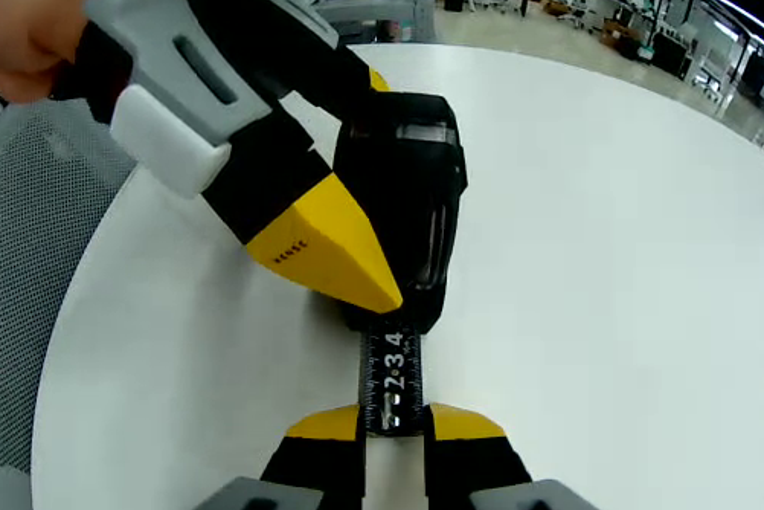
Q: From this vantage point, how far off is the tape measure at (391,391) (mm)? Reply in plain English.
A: The range from the camera to the tape measure at (391,391) is 114 mm.
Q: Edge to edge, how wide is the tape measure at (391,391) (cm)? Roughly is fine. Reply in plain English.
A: In reality, the tape measure at (391,391) is 2 cm wide.
